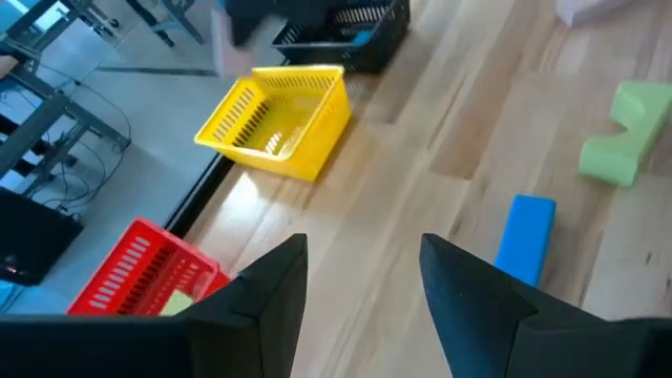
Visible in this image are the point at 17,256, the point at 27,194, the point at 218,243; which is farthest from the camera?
the point at 27,194

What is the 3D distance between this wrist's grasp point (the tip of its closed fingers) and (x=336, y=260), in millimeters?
179

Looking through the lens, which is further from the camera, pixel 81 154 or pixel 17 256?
pixel 81 154

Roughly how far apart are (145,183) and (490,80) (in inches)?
94.93

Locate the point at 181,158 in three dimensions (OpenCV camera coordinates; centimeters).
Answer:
(-102.6, -22.1, 220.6)

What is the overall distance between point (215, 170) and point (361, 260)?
0.23m

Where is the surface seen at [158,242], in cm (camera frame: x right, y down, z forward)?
(-19.3, 5.3, 36.1)

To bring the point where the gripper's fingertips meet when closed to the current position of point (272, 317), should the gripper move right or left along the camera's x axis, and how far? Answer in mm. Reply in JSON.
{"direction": "left", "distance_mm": 22}

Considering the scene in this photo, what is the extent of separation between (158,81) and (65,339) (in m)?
3.68

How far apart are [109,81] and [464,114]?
170.89 inches

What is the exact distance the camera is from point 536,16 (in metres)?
0.33

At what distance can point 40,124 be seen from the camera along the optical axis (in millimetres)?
2323

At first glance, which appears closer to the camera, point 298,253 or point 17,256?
point 298,253

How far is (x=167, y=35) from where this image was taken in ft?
11.69

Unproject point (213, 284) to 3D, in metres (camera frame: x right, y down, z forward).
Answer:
(-0.096, 0.071, 0.260)

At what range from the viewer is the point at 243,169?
40.6 cm

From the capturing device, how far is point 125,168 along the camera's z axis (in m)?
2.51

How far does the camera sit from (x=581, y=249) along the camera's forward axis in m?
0.21

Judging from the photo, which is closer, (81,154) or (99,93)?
(81,154)

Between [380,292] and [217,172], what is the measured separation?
0.25 m

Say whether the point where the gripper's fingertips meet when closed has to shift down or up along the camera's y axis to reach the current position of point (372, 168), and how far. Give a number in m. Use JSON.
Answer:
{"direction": "up", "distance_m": 0.041}

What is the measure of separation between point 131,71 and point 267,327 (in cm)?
434.9

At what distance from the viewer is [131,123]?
9.435 ft

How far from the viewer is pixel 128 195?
2.27 meters

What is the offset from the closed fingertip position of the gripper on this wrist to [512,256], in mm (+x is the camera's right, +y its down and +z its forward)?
(98, 21, 101)

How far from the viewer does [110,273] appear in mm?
334

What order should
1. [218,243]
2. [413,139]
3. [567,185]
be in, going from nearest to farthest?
[567,185], [413,139], [218,243]
